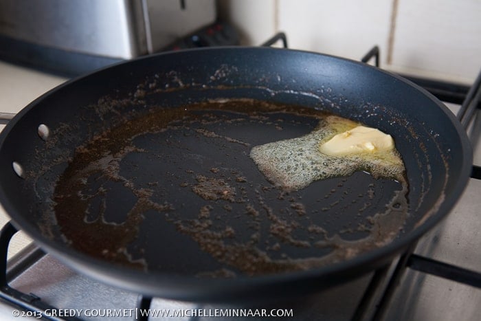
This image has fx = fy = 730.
Q: the depth at the melting butter near (x=317, y=163)? [m] Reply in plain English.
A: The distance between the camera and the melting butter near (x=317, y=163) comes out to 0.444m.
Q: How long is the pat of butter near (x=357, y=141) at its longest point? [m] Reply in plain English.
A: In the real world, the longest dimension of the pat of butter near (x=357, y=141) is about 0.045m.
Q: What's the distance to the pat of butter near (x=357, y=141) from the camera position? [m] Reply in plain English.
A: From where the picture was taken, the pat of butter near (x=357, y=141) is about 0.452m away.
